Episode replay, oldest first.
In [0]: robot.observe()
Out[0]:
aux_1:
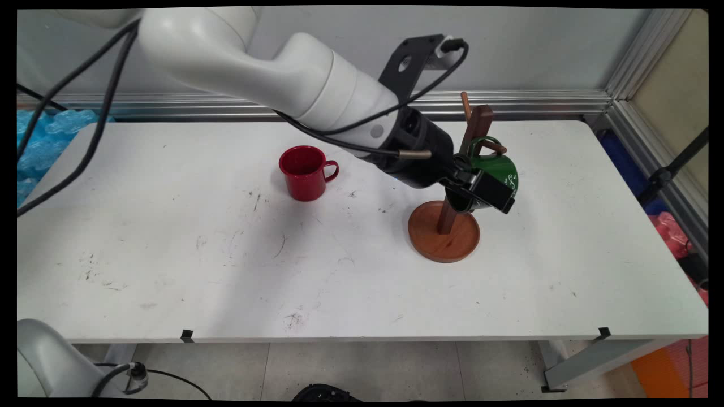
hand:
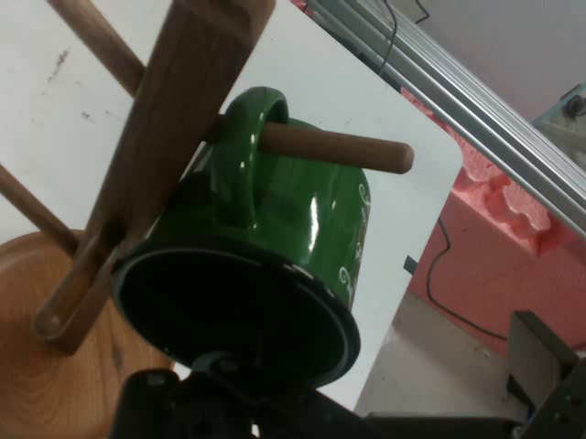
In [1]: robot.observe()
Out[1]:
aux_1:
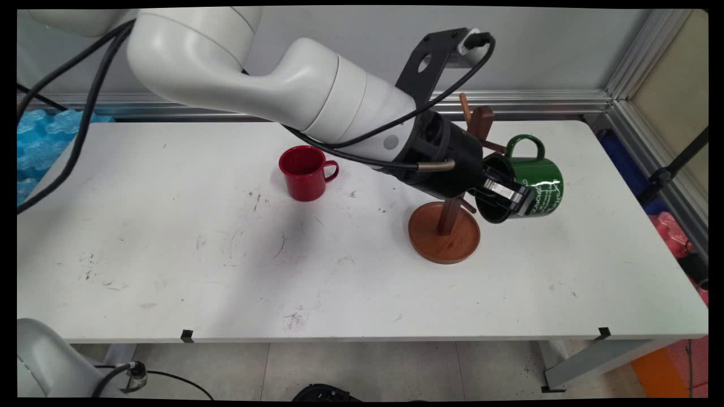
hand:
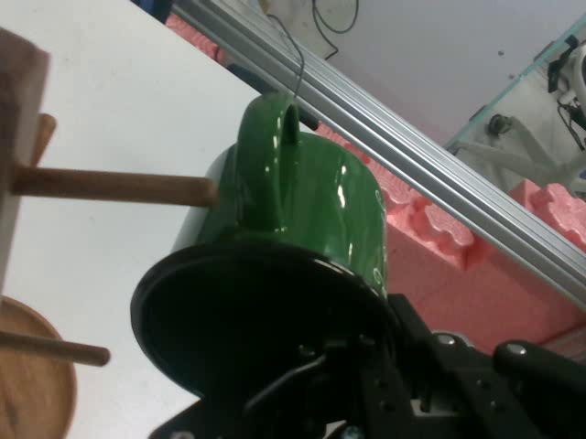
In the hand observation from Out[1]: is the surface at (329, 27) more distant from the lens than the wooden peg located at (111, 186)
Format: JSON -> {"estimate": true}
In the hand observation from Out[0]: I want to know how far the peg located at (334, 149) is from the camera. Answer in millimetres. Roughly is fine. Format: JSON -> {"estimate_mm": 164}
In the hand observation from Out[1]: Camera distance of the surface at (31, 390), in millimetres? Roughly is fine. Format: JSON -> {"estimate_mm": 394}
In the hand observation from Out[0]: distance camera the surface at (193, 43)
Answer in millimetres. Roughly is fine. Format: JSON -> {"estimate_mm": 142}
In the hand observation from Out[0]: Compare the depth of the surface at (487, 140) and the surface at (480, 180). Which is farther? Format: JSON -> {"estimate": "surface at (480, 180)"}
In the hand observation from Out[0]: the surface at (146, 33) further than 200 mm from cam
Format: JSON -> {"estimate": true}
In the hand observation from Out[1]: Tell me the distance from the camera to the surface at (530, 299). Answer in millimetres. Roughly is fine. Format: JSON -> {"estimate_mm": 1108}
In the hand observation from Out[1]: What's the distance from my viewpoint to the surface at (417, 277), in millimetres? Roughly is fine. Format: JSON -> {"estimate_mm": 1191}
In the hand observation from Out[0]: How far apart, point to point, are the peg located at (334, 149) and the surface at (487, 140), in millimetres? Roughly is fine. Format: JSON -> {"estimate_mm": 781}
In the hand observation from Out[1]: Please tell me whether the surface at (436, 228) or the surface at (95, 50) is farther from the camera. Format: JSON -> {"estimate": "surface at (436, 228)"}
